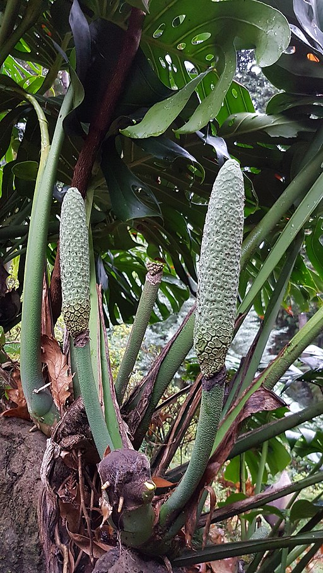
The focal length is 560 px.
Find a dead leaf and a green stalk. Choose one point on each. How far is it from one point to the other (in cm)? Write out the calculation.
Dead leaf: pixel (226, 446), depth ~ 68.1 cm
Green stalk: pixel (38, 263), depth ~ 76.5 cm
Offset across the image ~ 33.7 cm
Depth offset = 76.5 - 68.1 = 8.4 cm
Straight-line distance = sqrt(offset across the image**2 + depth offset**2) = sqrt(33.7**2 + 8.4**2) = 34.7 cm
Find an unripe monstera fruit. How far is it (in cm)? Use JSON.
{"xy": [220, 269], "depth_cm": 53.8}
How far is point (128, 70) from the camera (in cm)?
82.1
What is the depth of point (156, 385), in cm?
79.1
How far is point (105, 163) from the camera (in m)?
0.881
